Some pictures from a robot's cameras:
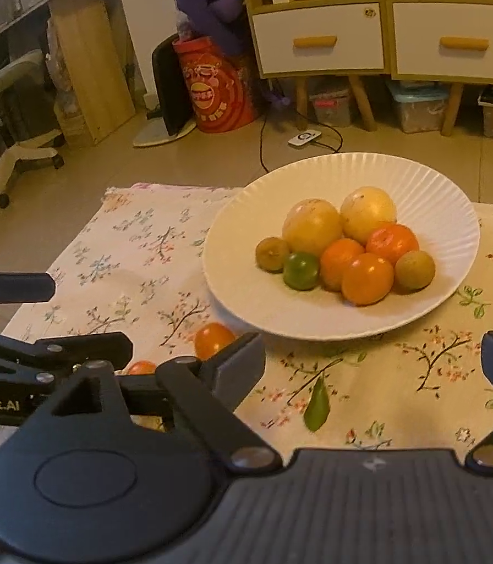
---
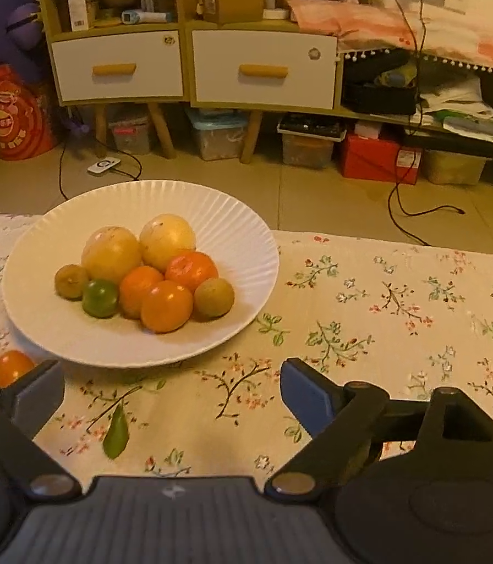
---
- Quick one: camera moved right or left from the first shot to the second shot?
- Right.
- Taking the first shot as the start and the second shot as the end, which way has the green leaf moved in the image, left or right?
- Left.
